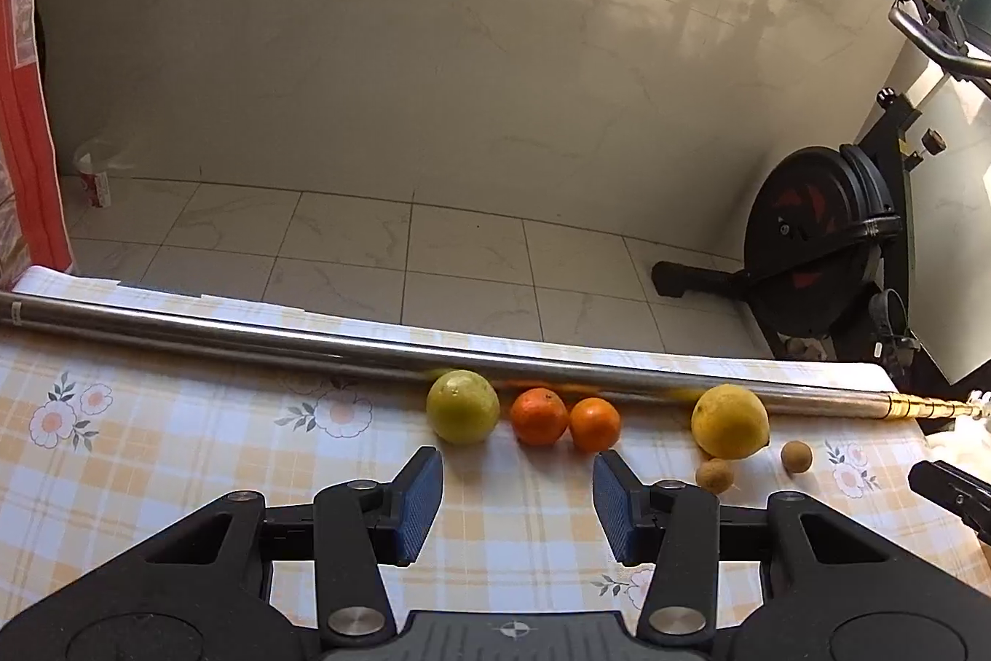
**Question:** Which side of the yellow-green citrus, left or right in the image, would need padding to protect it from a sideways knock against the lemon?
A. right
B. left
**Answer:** A

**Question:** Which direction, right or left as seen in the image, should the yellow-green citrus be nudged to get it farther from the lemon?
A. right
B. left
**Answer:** B

